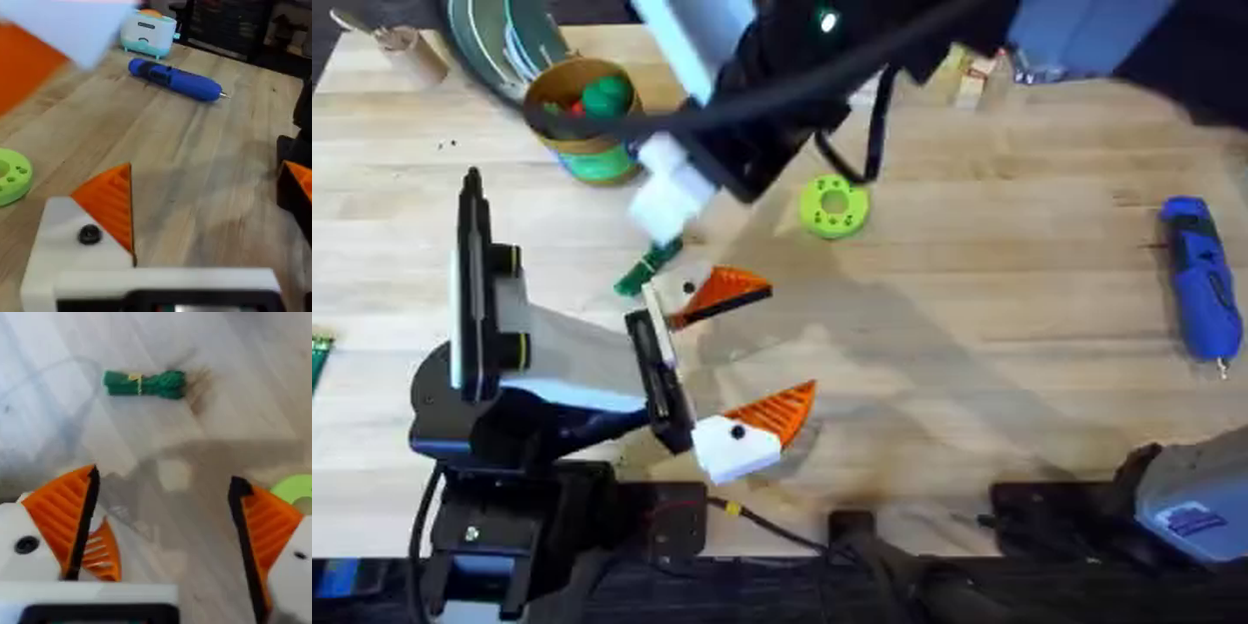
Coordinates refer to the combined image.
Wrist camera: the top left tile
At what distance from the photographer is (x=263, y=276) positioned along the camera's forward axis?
0.403 ft

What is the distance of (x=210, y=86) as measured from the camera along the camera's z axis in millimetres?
641

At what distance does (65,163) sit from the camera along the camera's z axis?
0.418m

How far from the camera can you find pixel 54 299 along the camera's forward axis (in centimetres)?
12.1

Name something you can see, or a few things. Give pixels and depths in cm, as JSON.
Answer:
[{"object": "screwdriver", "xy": [173, 78], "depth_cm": 65.5}]

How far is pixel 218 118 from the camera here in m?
0.616

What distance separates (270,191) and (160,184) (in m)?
0.162

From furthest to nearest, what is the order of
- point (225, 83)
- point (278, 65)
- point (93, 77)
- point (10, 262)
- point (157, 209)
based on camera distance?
1. point (278, 65)
2. point (225, 83)
3. point (93, 77)
4. point (157, 209)
5. point (10, 262)

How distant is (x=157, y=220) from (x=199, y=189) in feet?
0.293

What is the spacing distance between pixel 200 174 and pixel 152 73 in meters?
0.299

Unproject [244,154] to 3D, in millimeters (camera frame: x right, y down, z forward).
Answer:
(145, -2, 531)

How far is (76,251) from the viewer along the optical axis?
13.8cm

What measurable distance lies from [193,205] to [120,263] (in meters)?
0.285

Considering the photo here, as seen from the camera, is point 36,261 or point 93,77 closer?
point 36,261

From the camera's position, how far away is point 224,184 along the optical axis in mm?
455

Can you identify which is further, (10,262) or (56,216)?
(10,262)

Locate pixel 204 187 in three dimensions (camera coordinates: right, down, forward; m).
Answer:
(0.067, 0.044, 0.441)

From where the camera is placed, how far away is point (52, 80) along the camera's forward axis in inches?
23.77
